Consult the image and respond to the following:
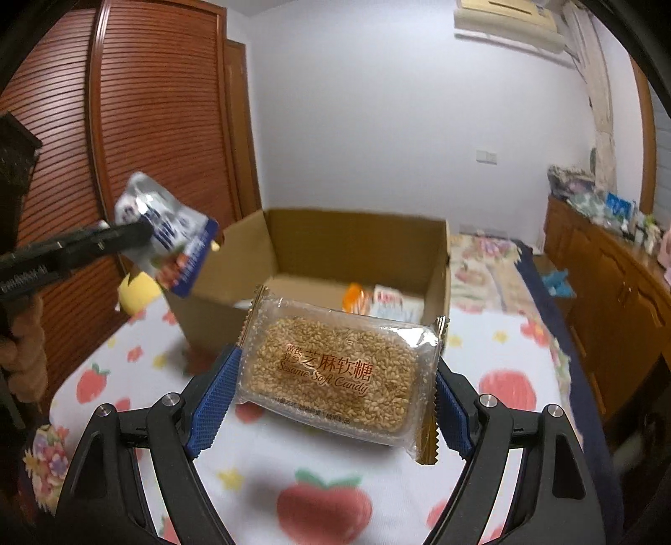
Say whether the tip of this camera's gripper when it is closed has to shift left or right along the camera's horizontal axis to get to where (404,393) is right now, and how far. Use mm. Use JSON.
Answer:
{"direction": "right", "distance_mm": 29}

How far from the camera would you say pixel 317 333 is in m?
0.114

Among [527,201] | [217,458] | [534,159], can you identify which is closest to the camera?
[217,458]

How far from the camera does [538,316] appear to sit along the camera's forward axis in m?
0.669

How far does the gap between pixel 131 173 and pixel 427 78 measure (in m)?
1.900

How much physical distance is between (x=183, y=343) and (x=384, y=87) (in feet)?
6.582

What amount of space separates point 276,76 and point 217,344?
7.537 feet

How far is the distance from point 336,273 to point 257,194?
207.0cm

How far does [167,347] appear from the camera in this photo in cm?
32.3

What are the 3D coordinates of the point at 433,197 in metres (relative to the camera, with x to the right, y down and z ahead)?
(0.816, -0.633, 1.830)

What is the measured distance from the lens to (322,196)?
215.6 cm

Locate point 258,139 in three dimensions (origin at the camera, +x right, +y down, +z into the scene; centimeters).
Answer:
(-64.4, -126.5, 205.6)

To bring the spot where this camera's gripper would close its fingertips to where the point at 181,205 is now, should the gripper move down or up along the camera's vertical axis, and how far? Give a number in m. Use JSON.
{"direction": "up", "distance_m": 0.096}

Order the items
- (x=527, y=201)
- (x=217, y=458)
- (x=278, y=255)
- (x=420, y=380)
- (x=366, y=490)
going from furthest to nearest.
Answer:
(x=527, y=201) > (x=278, y=255) > (x=217, y=458) > (x=366, y=490) > (x=420, y=380)

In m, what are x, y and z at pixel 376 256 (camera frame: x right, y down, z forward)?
(0.073, -0.034, 0.392)

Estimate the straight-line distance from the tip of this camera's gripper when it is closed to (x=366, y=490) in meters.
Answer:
0.148

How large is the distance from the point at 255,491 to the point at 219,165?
1.283 meters

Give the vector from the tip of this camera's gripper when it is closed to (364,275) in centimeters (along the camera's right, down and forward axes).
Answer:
(5.7, -4.1, 28.8)

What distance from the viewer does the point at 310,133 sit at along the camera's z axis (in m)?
1.886

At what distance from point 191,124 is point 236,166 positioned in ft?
1.180

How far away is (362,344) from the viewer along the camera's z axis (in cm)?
10.7

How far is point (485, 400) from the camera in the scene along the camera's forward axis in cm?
6.9

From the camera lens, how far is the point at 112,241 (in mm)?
122

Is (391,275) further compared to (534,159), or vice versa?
(534,159)

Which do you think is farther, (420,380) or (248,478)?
(248,478)

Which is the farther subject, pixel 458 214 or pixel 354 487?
pixel 458 214

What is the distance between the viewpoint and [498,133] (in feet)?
4.464
